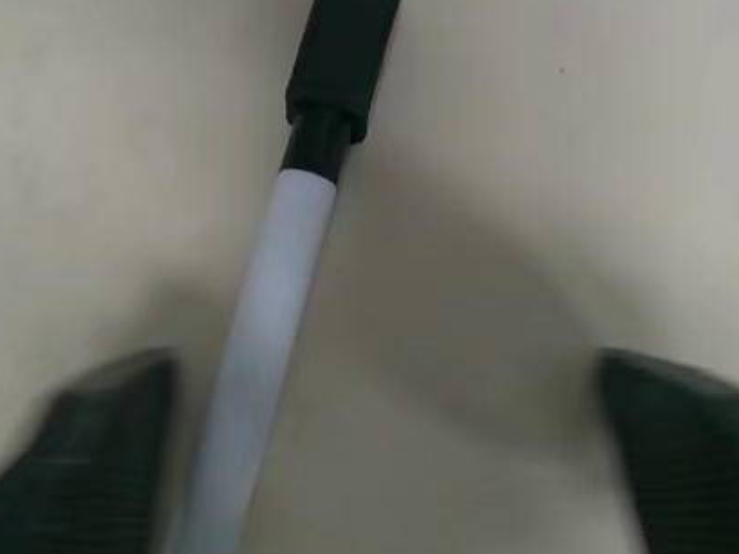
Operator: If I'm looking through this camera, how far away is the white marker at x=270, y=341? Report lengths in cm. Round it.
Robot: The depth is 10 centimetres.
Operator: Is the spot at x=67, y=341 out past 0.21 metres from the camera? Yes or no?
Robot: No
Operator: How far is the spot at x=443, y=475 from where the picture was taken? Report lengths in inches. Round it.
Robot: Approximately 4 inches.
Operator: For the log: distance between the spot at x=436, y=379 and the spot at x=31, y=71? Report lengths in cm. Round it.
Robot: 8 centimetres or so.
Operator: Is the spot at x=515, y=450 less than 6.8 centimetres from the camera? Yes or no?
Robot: No
